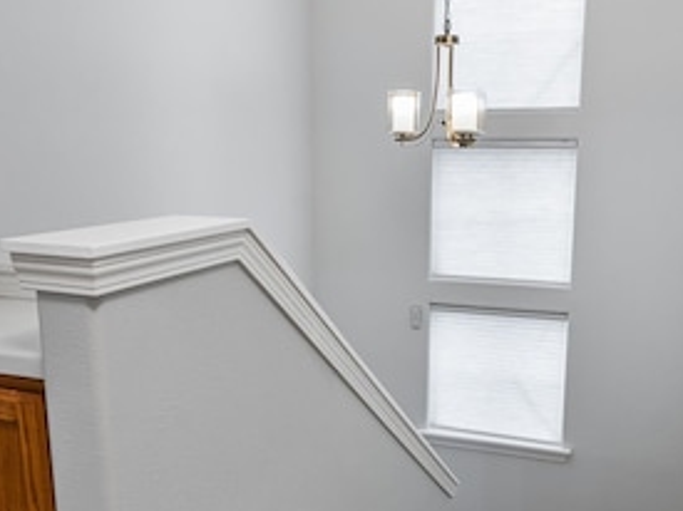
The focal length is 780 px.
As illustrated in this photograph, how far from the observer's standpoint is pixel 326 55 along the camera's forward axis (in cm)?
441

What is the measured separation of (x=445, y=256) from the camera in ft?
14.3

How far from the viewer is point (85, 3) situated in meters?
2.92

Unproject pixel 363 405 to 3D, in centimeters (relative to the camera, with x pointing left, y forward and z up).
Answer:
(-7, 218, -43)

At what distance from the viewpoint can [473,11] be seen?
13.5 feet

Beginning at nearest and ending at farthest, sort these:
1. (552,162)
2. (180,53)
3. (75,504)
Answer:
(75,504) → (180,53) → (552,162)

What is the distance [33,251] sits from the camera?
116 cm

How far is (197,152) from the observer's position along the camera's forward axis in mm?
3587

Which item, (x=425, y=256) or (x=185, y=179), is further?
(x=425, y=256)

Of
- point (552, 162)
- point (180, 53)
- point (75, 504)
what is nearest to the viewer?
point (75, 504)

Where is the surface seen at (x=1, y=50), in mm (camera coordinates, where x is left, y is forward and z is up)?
(1078, 2591, 645)

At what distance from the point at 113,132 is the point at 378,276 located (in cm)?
184

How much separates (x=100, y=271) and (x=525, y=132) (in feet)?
10.6

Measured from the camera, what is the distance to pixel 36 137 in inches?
108

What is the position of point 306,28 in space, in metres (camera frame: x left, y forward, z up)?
(0.18, 4.41, 1.24)

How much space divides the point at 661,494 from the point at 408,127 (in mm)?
2365

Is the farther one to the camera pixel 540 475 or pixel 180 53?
pixel 540 475

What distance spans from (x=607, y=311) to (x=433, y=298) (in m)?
0.94

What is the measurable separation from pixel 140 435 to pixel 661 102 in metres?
3.25

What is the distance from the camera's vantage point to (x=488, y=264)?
167 inches

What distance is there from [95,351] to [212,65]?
8.76 ft

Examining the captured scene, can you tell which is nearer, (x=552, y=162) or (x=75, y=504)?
(x=75, y=504)

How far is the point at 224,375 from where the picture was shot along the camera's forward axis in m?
1.50
